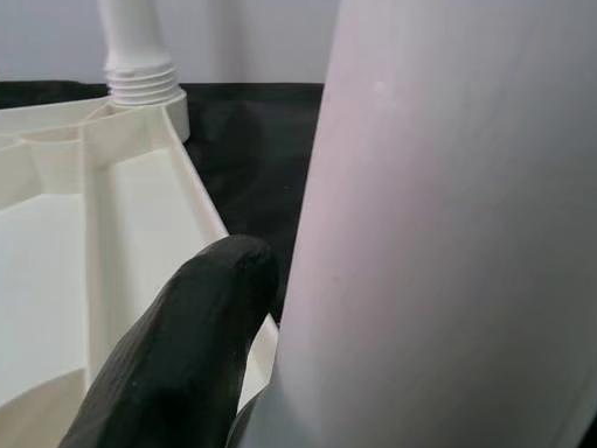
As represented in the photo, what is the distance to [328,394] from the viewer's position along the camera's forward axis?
0.059m

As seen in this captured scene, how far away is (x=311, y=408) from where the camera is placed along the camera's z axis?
0.061 metres

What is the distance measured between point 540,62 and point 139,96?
0.460m

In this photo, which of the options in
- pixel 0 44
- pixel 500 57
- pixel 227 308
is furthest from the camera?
pixel 0 44

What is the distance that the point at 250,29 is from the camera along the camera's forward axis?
455 mm

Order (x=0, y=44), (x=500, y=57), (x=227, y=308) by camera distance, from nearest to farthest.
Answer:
1. (x=500, y=57)
2. (x=227, y=308)
3. (x=0, y=44)

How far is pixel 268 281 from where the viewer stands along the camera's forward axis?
3.36 inches

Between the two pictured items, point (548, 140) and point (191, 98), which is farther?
point (191, 98)

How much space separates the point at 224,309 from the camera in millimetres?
68

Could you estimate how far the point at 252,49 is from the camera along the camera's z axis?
464 millimetres

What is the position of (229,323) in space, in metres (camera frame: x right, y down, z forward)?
(-0.010, 0.014, 0.067)

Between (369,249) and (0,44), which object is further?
(0,44)

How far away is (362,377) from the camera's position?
2.22 inches

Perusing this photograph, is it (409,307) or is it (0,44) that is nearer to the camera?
(409,307)

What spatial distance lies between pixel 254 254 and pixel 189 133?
384mm

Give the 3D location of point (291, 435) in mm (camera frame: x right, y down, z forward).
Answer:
(-1, 28, 63)

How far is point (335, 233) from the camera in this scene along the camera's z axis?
0.056 metres

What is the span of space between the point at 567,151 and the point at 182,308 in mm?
51

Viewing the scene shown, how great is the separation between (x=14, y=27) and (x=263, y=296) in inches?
20.96

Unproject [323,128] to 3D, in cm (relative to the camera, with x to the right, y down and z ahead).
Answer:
(0.3, -1.2, 5.9)

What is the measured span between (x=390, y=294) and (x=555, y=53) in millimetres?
30

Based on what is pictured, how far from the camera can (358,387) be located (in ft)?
0.187
